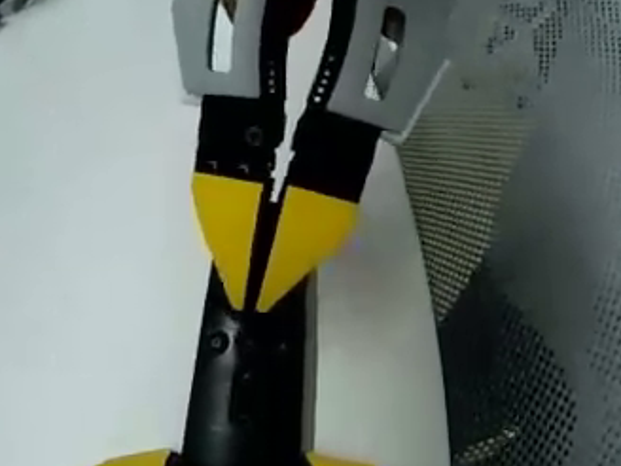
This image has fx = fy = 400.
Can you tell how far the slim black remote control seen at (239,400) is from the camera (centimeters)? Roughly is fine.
Roughly 13 cm.
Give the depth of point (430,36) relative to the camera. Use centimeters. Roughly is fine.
Roughly 11 cm.
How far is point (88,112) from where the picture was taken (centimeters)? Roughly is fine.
Roughly 24 cm.
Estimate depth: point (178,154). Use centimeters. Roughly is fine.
Roughly 22 cm.
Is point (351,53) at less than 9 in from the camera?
Yes.
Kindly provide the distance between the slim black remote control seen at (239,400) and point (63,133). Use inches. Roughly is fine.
Roughly 8 in.
